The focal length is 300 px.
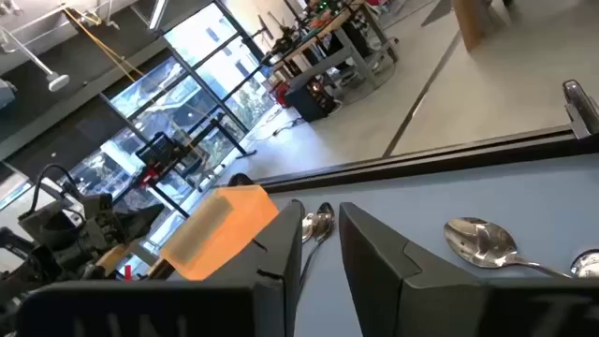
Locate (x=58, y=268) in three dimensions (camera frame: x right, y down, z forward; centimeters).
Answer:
(-40.7, 16.9, 51.2)

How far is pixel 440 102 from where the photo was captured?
2186 mm

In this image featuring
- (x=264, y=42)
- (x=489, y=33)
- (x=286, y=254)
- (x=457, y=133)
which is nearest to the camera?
(x=286, y=254)

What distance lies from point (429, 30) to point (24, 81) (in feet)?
15.294

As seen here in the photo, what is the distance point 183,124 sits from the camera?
393.4cm

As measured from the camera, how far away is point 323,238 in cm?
38.9

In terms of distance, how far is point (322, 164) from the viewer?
270.2 cm

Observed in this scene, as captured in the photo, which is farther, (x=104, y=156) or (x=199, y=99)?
(x=199, y=99)

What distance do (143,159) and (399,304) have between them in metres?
4.037

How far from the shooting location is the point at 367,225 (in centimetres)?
8.5

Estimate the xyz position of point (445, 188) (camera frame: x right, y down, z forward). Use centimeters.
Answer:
(15.4, 2.1, 31.6)

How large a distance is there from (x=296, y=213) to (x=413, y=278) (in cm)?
4.1

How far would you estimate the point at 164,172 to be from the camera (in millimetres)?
3680

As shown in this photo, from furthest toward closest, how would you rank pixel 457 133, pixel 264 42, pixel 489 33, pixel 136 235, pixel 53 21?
pixel 264 42, pixel 53 21, pixel 489 33, pixel 457 133, pixel 136 235

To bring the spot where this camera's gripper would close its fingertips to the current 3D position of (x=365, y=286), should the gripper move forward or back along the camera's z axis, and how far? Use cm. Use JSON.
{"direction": "back", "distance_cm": 3.0}

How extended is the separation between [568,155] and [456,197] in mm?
93

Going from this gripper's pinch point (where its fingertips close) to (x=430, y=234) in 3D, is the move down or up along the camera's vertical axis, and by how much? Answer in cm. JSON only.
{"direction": "down", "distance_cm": 4.3}

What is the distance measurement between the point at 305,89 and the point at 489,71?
1950mm

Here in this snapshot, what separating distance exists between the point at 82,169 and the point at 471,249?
4.199 metres

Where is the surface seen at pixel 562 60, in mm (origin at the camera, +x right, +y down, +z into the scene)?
(1452, -596, 1658)

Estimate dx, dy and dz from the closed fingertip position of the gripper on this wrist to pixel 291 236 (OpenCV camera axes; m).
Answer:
(-0.012, -0.002, -0.032)

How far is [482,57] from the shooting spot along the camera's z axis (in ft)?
7.461

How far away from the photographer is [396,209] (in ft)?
1.120

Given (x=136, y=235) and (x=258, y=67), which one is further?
(x=258, y=67)

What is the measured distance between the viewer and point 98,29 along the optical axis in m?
3.576

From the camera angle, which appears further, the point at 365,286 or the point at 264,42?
the point at 264,42

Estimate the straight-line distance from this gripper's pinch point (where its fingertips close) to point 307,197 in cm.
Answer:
39.4
